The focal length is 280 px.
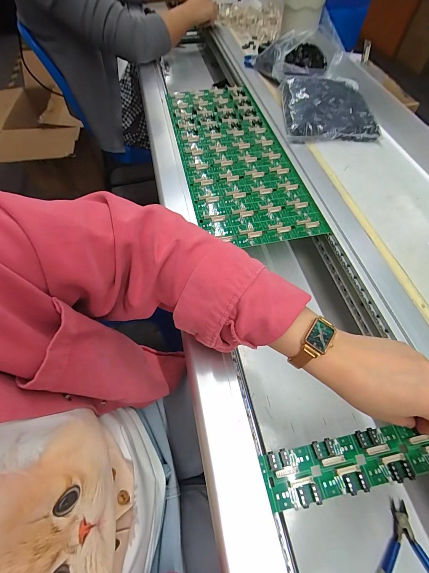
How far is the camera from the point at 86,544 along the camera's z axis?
0.193 metres

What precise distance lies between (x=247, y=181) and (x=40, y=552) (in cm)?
47.1

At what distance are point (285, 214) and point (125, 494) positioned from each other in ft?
1.278

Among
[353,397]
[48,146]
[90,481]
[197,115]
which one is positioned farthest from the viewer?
[48,146]

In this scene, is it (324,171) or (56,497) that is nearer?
(56,497)

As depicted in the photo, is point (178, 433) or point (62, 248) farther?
point (178, 433)

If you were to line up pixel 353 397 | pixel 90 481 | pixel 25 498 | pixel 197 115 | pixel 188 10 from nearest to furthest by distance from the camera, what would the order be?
pixel 25 498 → pixel 90 481 → pixel 353 397 → pixel 197 115 → pixel 188 10

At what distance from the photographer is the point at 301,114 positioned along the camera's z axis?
1.633ft

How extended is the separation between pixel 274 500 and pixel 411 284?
284 mm

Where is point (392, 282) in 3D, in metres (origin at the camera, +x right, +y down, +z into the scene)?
(0.222, -0.005, 0.345)

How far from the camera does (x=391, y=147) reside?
0.487 meters

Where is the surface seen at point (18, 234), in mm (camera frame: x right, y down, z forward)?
(-124, -33, 175)

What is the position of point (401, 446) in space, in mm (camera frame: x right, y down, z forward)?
(174, 149, 258)

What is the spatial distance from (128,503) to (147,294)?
19.4 centimetres

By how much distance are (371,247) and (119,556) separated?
431 mm

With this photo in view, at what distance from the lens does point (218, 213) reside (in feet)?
1.368

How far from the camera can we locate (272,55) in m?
0.591

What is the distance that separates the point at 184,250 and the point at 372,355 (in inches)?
6.89

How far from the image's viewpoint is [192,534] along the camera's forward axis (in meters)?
0.364

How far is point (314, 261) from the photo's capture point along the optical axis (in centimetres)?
53.7

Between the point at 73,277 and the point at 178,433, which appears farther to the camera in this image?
the point at 178,433

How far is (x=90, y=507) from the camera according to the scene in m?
0.201

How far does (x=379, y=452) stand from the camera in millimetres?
251
